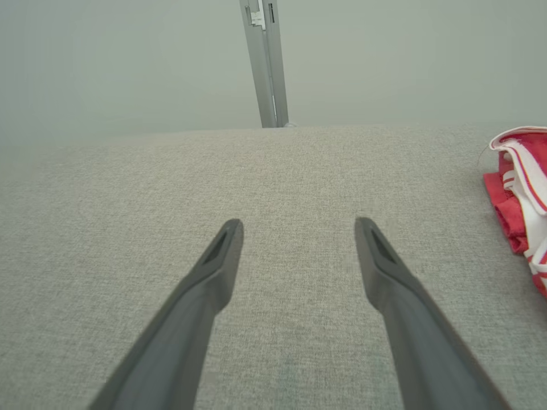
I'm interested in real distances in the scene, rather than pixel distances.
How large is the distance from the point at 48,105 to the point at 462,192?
1018 mm

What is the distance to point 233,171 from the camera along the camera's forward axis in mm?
307

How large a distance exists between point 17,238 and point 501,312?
15.46 inches

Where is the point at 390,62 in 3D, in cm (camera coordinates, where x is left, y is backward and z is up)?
(-25.5, -59.0, 31.1)

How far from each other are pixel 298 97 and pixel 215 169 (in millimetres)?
447

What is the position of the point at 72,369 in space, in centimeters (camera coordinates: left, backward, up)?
(11.9, -16.7, -9.7)

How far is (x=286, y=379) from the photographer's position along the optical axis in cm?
14.8

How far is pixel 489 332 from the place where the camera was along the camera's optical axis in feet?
0.488

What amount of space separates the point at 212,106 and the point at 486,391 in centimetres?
75.8

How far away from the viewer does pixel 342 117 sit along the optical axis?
0.687 meters

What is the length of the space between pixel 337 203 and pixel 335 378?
138mm

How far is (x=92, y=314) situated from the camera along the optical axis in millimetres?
192

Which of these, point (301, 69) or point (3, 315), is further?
point (301, 69)

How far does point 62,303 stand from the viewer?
7.97 inches

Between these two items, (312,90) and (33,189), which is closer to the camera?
(33,189)

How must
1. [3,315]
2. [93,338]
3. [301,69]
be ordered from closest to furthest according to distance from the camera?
[93,338] → [3,315] → [301,69]

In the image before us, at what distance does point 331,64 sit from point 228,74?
0.242 meters

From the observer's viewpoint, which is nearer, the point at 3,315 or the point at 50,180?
the point at 3,315

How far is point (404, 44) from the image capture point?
0.563m

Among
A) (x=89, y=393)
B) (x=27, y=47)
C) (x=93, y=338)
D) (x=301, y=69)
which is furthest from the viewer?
(x=27, y=47)

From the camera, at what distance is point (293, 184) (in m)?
0.274

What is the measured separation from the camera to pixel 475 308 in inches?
6.26

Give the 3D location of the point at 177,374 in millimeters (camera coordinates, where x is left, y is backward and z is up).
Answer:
(20, -60, -36)
